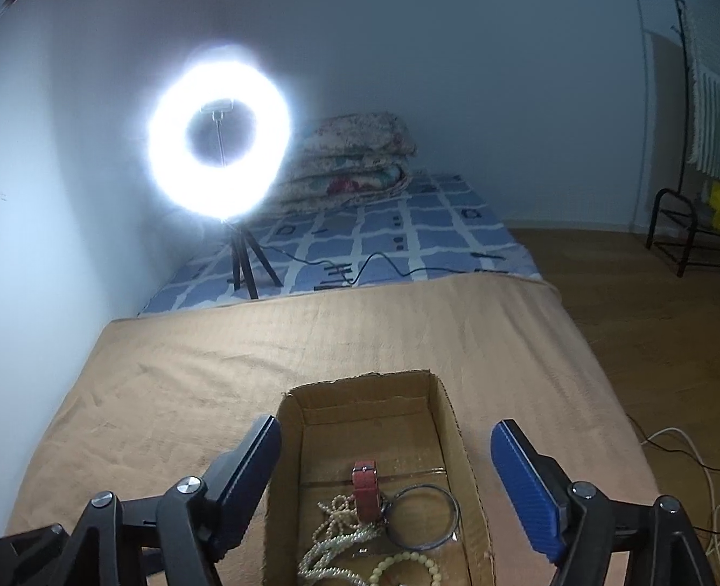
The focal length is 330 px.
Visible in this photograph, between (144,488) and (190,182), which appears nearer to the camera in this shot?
(144,488)

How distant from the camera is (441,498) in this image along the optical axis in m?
0.26

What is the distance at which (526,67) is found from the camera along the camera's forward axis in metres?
1.15

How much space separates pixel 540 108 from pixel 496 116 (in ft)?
0.79

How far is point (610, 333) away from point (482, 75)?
3.997 ft

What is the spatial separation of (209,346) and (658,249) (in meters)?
2.06

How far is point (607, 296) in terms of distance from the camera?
3.287 feet

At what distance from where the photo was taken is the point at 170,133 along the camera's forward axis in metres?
0.50

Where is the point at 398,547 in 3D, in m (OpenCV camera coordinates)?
(0.031, 0.220, 0.225)

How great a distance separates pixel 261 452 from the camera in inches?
3.63

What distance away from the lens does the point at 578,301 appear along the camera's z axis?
100.9cm

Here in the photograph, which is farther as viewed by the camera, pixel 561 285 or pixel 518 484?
pixel 561 285

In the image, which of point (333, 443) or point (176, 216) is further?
point (176, 216)

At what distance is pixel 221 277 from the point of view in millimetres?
817

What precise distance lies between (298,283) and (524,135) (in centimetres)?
134.5

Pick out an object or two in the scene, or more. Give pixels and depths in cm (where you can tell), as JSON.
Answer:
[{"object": "cream bead bracelet", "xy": [407, 584]}, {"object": "tan blanket", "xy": [165, 387], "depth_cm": 46.3}, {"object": "dark bangle", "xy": [424, 516]}, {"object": "red watch", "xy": [365, 487], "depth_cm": 23.7}]

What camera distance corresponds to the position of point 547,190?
147.2 cm

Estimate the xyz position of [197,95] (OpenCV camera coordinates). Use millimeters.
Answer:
(-305, -375, 487)
